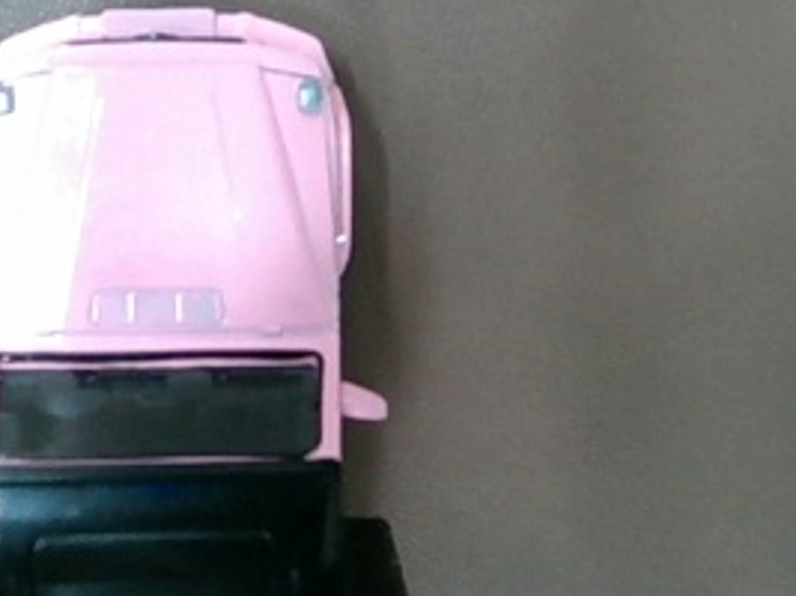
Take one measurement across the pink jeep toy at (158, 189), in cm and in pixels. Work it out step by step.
True span ≈ 6.0 cm
Edge pixels: (157, 9), (161, 456)
Span in pixels = √((161 − 157)² + (456 − 9)²) = 447 px
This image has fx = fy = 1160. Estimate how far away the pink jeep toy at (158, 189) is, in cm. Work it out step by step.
Depth = focal length × true span ÷ span in pixels = 1160 × 6.0 ÷ 447 = 15.6 cm
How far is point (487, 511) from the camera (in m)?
0.178
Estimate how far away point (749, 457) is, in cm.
17.4
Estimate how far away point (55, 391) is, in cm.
13.8
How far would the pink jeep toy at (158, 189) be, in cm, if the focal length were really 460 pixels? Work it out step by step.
Depth = focal length × true span ÷ span in pixels = 460 × 6.0 ÷ 447 = 6.2 cm
